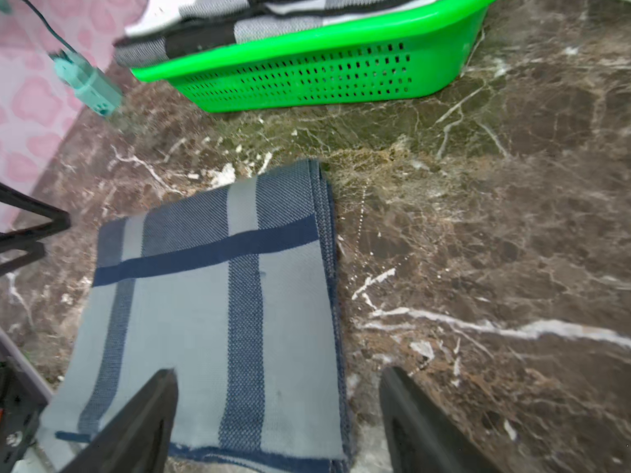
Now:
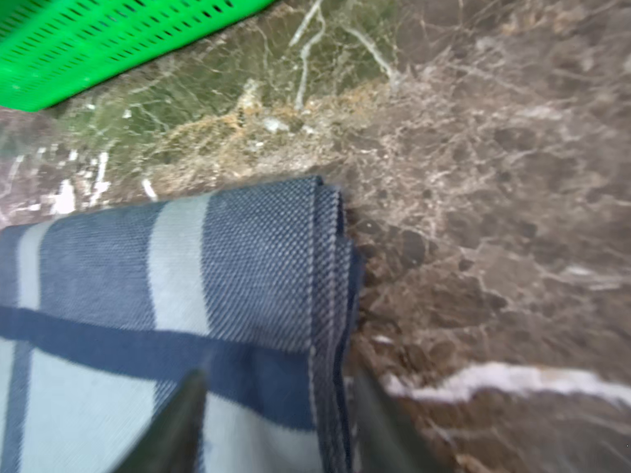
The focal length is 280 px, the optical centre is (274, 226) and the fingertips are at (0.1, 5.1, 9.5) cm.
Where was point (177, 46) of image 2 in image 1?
[349, 101]
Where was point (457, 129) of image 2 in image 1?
[545, 193]
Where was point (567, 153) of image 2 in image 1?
[610, 218]
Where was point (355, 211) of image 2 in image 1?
[472, 224]
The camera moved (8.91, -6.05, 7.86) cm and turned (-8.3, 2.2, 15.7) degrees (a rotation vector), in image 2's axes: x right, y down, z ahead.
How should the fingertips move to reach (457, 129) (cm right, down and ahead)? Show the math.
In image 1: (545, 193)
Lens distortion: small
Corrected for the turn = (545, 193) rotated by (8.3, -2.2, -15.7) degrees = (512, 81)
Disparity in x = 512 - 457 = 55 px
Pixels from centre = 512 - 274 = 238 px
Depth = (focal length * move right - pixels from centre * move ahead) / disparity = (280 * 8.91 - 238 * 7.86) / 55 = (2494.8 - 1870.68) / 55 = 624.12 / 55 = 11.3 cm
Right of the camera: about 7.4 cm
Down from the camera: about -3.7 cm
From the fingertips = (right, down, depth) - fingertips = (7.4, -3.7, 11.3) - (0.1, 5.1, 9.5) = (7.3, -8.8, 1.8) cm
Between the fingers? no
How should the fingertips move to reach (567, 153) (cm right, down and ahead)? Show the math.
In image 1: (610, 218)
Lens distortion: small, but non-square pixels can throw off triangulation
Depth: about 9.1 cm
Right of the camera: about 9.5 cm
Down from the camera: about -2.2 cm
From the fingertips = (right, down, depth) - fingertips = (9.5, -2.2, 9.1) - (0.1, 5.1, 9.5) = (9.4, -7.3, -0.4) cm
Between the fingers? no
